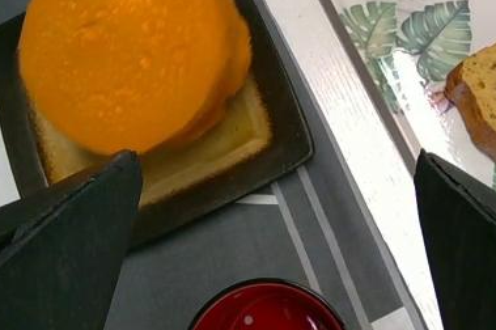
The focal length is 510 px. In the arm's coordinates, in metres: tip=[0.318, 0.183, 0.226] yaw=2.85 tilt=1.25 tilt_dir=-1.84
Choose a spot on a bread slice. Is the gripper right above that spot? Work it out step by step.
Bread slice: at (491, 87)
Spot straight below the gripper: (303, 241)
Offset right in the picture ≈ 0.125 m
Offset up in the picture ≈ 0.097 m
Picture right, in the arm's axes = (cos(yaw), sin(yaw)) = (cos(2.85), sin(2.85)) = (-0.958, 0.287)
Picture up, in the arm's axes = (-sin(yaw), cos(yaw)) = (-0.287, -0.958)
Move = offset right · picture right + offset up · picture up = 0.125 · (-0.958, 0.287) + 0.097 · (-0.287, -0.958) = (-0.148, -0.057) m
Target = tip + move = (0.318, 0.183) + (-0.148, -0.057) = (0.170, 0.126) m
Distance to move = √((-0.148)² + (-0.057)²) = 0.159 m
Lined up (within 0.02 m)? 0.159 ≥ 0.02, so no
